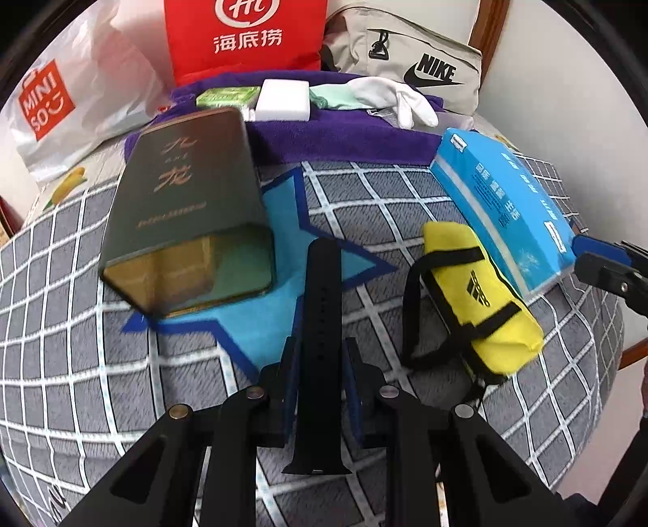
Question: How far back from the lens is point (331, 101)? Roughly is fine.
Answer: It's roughly 25 centimeters from the lens.

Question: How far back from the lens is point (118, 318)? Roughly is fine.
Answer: It's roughly 11 centimeters from the lens.

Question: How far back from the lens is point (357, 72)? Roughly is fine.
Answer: It's roughly 30 centimeters from the lens.

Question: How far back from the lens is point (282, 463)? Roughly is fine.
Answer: It's roughly 9 centimeters from the lens.

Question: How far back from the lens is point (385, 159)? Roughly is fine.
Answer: It's roughly 20 centimeters from the lens.

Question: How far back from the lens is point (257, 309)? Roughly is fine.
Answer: It's roughly 13 centimeters from the lens.

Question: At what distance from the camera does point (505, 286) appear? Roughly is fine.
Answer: 14 centimeters, roughly.

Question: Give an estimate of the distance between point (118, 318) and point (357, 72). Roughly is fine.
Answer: approx 44 centimeters

